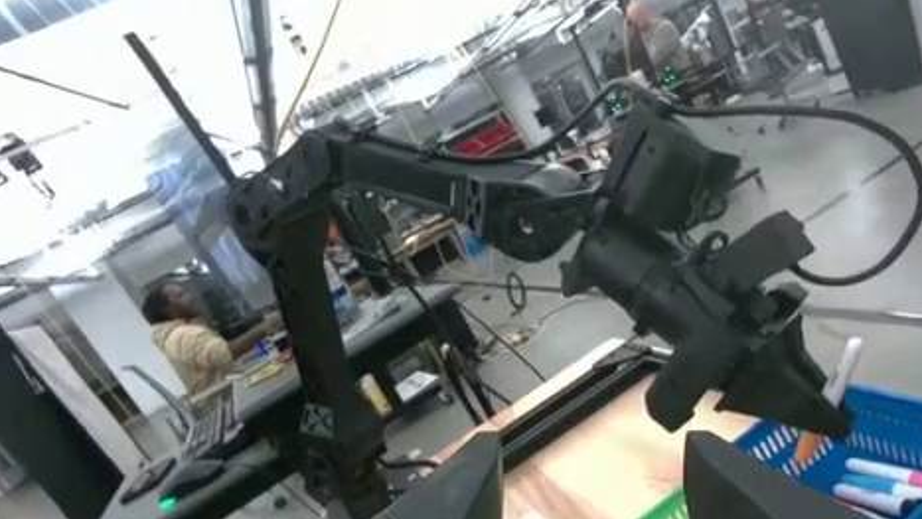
If this photo were mirrored left to right, would the pink-capped marker located at (865, 466) end up on the left half?
Yes
Someone facing the camera is told to glance toward the square blue plastic bin located at (917, 435). With 12 o'clock straight ahead, should they glance nearer 9 o'clock or 3 o'clock?
9 o'clock
